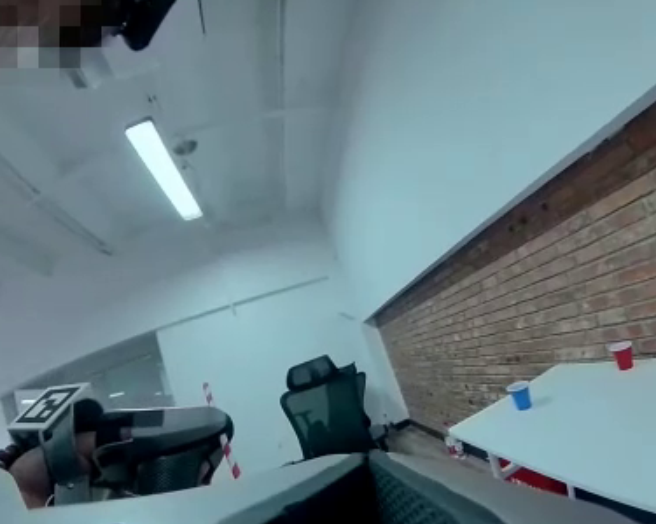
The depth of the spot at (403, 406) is 3.07 metres.
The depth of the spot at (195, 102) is 2.09 metres.
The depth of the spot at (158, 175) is 2.20 metres.
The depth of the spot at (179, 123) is 2.21 metres.
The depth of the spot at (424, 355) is 2.21 metres.
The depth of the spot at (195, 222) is 3.70 metres.
